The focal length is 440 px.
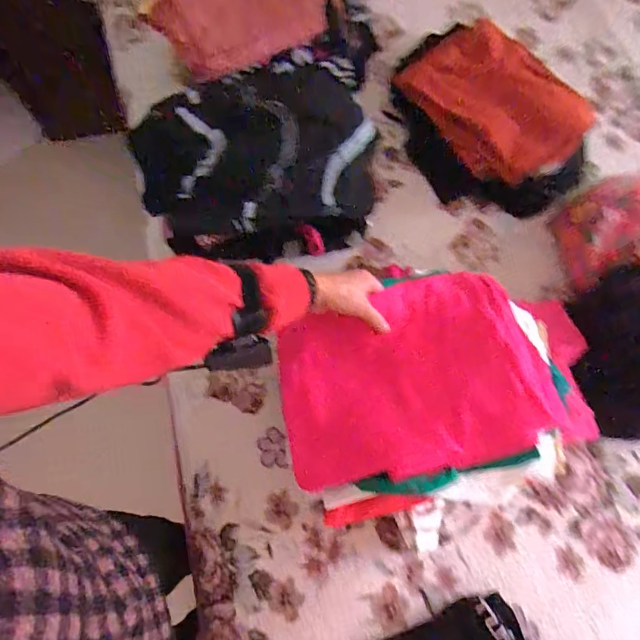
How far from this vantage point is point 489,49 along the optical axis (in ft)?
2.478

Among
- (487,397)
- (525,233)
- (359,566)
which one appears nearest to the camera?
(487,397)

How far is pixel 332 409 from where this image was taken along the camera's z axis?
510 mm

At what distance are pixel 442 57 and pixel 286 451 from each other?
699 mm

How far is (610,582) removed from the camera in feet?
1.899

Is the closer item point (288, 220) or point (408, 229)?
point (288, 220)

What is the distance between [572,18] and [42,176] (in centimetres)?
104.3

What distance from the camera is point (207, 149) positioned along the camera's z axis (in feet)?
2.218

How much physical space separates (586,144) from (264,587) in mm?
878

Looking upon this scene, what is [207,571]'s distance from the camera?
616 millimetres

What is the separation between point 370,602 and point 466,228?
0.606 m

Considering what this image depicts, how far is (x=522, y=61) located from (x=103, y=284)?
2.581 ft

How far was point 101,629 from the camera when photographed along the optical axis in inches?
10.93

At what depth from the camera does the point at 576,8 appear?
0.941 metres

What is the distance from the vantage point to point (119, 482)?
2.663 feet

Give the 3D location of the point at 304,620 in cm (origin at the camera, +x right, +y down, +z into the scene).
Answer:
(-2.0, 40.2, 56.7)

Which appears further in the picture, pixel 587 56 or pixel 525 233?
pixel 587 56

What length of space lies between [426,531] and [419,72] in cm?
73.9

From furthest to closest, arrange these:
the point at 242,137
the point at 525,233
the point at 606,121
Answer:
the point at 606,121, the point at 525,233, the point at 242,137

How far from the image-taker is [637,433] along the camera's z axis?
0.627m

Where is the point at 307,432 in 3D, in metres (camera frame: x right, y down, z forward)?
(-0.014, 0.131, 0.506)

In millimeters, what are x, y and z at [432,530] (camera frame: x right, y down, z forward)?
(153, 287, 580)

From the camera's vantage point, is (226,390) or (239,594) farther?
(226,390)
